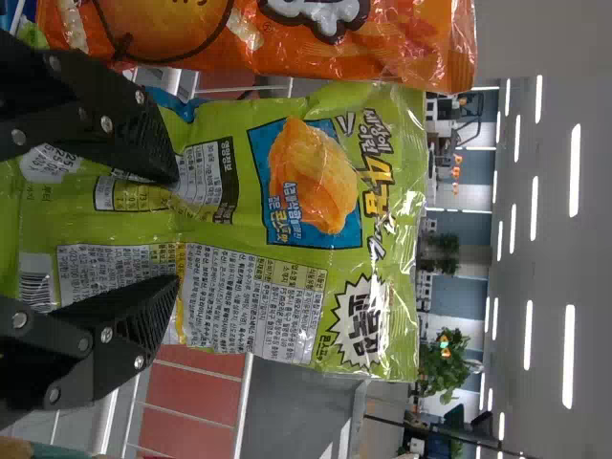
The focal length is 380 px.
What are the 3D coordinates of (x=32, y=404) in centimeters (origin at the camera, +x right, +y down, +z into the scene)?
(-6.7, 4.3, 9.0)

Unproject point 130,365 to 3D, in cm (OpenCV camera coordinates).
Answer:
(-6.0, 4.6, 12.5)

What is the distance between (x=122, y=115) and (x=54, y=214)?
52mm

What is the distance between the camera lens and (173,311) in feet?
0.487

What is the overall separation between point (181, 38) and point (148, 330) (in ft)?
0.445

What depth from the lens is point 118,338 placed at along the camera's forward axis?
0.117 meters

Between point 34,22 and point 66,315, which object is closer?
point 66,315

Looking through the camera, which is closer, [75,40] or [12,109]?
[12,109]

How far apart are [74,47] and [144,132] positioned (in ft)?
0.317

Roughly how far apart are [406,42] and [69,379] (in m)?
0.171

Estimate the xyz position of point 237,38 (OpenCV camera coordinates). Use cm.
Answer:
(-3.4, -8.8, 17.4)

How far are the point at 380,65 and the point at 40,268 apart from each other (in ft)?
0.547

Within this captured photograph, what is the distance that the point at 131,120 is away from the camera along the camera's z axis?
13.1 centimetres

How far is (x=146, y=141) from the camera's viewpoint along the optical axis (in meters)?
0.138

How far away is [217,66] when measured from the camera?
18.5 cm

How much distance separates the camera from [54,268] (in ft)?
0.500

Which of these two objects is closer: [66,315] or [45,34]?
[66,315]

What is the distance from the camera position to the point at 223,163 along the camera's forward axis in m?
0.145

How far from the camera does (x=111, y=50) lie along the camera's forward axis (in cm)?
18.9

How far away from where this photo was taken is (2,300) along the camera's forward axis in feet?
0.264

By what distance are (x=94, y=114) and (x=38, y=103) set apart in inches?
0.54
